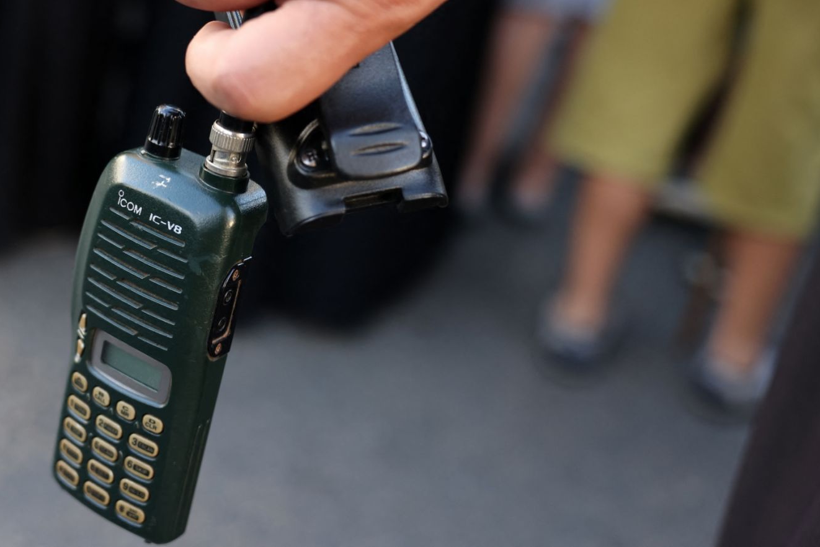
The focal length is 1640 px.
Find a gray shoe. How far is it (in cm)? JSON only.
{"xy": [575, 342], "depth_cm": 312.2}
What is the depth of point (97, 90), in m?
2.969
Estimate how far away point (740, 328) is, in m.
3.057
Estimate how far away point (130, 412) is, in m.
1.594
